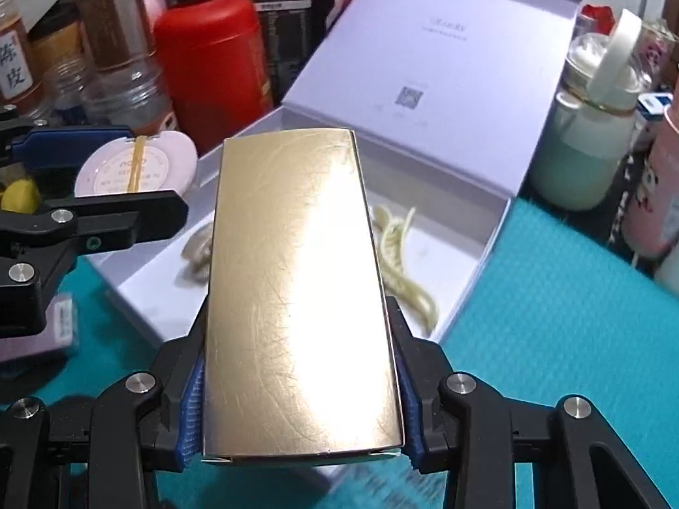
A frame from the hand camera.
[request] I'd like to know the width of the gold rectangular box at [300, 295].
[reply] The real width of the gold rectangular box at [300, 295] is roughly 42 mm.
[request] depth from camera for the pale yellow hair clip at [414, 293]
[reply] From the lens, the pale yellow hair clip at [414, 293] is about 259 mm away.
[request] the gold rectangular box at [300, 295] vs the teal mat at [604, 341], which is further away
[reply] Looking at the gold rectangular box at [300, 295] and the teal mat at [604, 341], the one further back is the teal mat.
